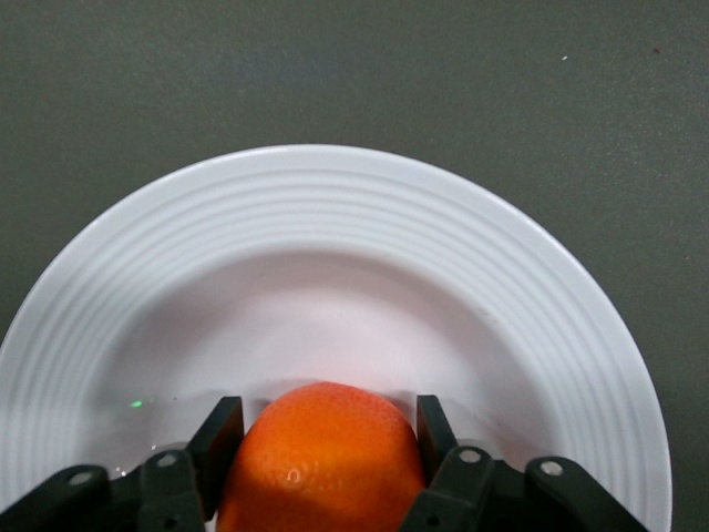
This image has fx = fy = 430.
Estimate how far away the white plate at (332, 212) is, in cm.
13.6
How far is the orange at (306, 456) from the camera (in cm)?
13.1
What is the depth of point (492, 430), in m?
0.153
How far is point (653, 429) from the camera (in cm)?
13.2
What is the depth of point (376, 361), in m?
0.158
